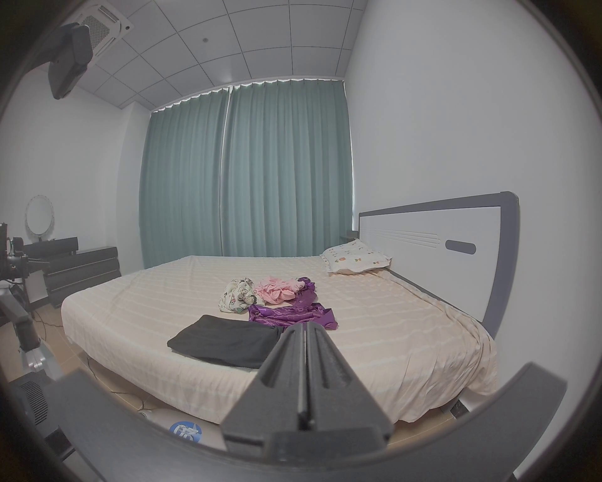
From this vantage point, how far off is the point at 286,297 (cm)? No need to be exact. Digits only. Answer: 69
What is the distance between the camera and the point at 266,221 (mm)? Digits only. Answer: 2014
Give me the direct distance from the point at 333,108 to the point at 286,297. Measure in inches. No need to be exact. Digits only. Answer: 94
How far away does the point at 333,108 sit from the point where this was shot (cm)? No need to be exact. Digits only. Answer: 181
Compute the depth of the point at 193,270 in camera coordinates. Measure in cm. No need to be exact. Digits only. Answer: 115
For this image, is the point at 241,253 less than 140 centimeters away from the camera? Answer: No
